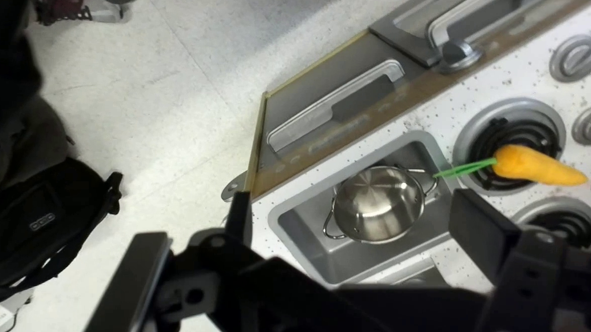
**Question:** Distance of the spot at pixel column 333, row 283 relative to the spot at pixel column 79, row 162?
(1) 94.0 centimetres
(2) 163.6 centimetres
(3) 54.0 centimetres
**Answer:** (1)

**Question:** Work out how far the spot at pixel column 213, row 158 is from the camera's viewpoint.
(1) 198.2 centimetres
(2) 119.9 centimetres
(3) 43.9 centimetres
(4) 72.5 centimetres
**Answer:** (2)

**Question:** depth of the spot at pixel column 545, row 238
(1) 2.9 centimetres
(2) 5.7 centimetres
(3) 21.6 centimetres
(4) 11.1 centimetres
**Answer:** (4)

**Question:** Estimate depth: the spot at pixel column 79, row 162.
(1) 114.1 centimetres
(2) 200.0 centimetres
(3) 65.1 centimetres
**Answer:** (1)

